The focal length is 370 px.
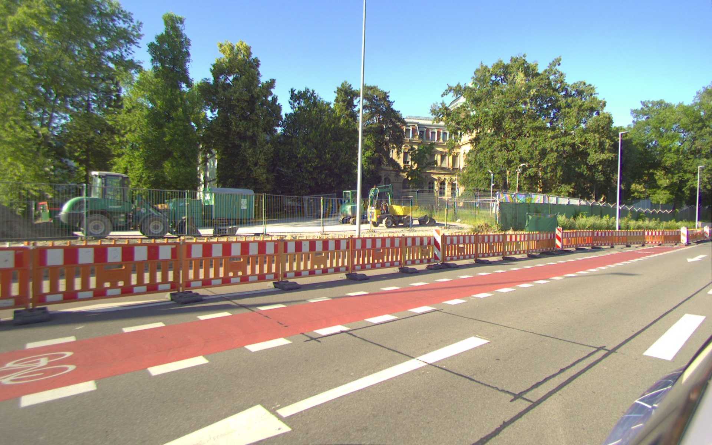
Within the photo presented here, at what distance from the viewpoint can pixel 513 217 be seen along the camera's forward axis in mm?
26643

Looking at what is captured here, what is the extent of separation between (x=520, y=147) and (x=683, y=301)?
44737 millimetres

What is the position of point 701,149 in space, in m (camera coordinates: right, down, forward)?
(59.31, -11.20, 62.32)

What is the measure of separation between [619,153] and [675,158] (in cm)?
1803

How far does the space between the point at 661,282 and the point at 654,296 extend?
266 centimetres

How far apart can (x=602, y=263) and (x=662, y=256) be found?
509 cm

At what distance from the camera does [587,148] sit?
44160 mm

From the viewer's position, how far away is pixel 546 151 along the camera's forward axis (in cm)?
4387

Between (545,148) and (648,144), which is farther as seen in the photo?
(648,144)

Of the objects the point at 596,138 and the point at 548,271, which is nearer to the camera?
the point at 548,271

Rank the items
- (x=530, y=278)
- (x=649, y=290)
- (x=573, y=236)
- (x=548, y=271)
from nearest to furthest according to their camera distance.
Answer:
(x=649, y=290)
(x=530, y=278)
(x=548, y=271)
(x=573, y=236)

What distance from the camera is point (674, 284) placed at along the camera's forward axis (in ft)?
29.1

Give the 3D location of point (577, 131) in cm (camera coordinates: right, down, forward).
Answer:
(2771, -1025, 4506)

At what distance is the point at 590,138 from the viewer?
44.4m

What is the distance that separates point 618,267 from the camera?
12225mm

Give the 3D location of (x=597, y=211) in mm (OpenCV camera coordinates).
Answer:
(23195, -589, 34738)

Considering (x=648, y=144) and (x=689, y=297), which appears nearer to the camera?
(x=689, y=297)

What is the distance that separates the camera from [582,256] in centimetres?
1592

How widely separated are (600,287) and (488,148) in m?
43.9

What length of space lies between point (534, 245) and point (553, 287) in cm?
957

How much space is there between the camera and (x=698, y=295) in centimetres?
763

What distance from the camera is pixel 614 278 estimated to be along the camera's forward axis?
32.0 feet

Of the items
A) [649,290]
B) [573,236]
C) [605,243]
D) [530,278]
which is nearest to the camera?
[649,290]
